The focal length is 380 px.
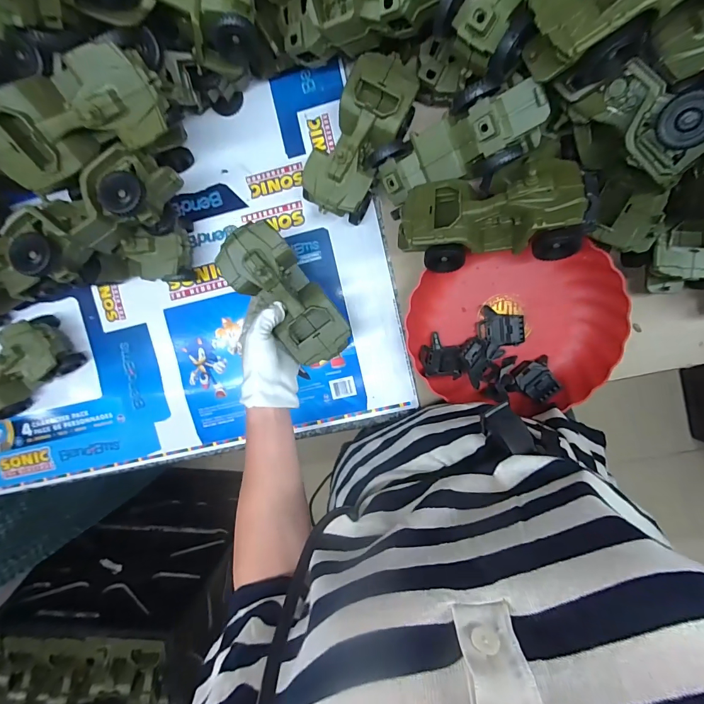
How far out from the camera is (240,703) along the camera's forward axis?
9.23 inches

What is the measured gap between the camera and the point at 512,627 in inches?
7.16

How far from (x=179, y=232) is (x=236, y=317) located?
0.130m

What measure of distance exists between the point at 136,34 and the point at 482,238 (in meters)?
0.397

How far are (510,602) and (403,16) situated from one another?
0.477 meters

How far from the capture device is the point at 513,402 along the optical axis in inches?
18.90

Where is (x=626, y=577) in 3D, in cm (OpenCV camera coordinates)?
(13.3, 10.9, 18.2)

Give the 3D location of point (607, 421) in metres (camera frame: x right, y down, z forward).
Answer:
(0.950, 0.259, 1.401)

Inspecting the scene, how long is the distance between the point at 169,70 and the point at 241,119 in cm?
12.2

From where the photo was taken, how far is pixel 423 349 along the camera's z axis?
0.500 meters

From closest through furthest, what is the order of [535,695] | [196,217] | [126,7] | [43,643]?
1. [535,695]
2. [126,7]
3. [196,217]
4. [43,643]

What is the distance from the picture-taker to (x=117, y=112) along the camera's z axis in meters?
0.338

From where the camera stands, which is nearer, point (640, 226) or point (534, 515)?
point (534, 515)

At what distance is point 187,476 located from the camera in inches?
43.82

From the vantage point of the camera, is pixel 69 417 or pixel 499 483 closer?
pixel 499 483

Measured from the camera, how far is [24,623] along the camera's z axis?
2.180 ft

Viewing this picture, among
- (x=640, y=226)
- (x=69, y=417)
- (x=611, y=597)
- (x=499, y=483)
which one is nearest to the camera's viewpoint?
(x=611, y=597)

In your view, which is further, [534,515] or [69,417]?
[69,417]

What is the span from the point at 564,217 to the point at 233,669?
17.89 inches

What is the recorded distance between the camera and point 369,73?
428 millimetres

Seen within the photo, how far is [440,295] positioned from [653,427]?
3.990 ft

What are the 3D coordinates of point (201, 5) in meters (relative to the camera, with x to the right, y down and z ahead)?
(-0.143, -0.327, 0.357)

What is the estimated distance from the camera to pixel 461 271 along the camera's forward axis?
49.2 centimetres
